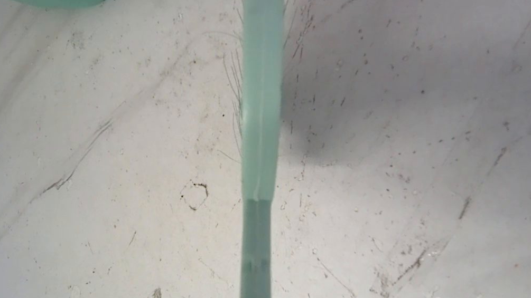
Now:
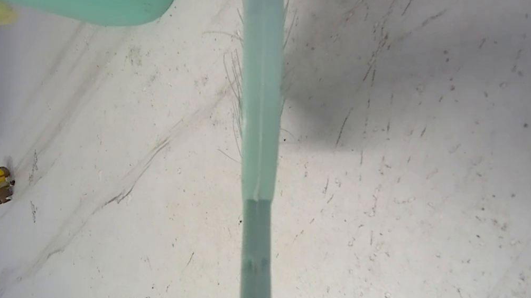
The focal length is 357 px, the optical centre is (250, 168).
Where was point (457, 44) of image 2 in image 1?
[369, 24]
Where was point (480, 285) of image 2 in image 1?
[390, 232]
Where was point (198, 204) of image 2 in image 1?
[140, 183]
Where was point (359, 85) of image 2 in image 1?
[289, 62]
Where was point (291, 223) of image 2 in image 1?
[229, 194]
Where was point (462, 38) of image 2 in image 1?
[373, 19]
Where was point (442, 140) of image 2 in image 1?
[358, 107]
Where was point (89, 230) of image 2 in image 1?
[25, 220]
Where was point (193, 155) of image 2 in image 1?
[136, 135]
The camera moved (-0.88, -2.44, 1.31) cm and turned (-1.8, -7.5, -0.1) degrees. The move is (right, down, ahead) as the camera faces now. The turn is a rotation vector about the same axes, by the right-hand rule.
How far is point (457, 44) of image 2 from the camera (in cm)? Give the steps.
In image 1: (369, 24)
Lens distortion: small, but non-square pixels can throw off triangulation
Depth ≈ 17.1 cm
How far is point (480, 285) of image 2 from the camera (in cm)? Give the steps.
In image 1: (390, 232)
Lens distortion: small, but non-square pixels can throw off triangulation
Depth ≈ 16.5 cm
